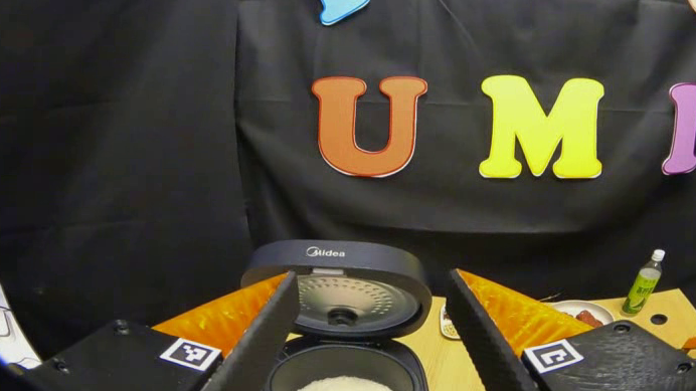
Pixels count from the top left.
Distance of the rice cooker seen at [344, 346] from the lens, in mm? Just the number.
394

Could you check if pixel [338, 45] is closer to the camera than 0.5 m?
no

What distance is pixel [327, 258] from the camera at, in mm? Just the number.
285

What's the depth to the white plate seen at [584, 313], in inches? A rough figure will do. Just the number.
21

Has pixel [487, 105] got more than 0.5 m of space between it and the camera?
yes

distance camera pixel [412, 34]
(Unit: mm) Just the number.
699

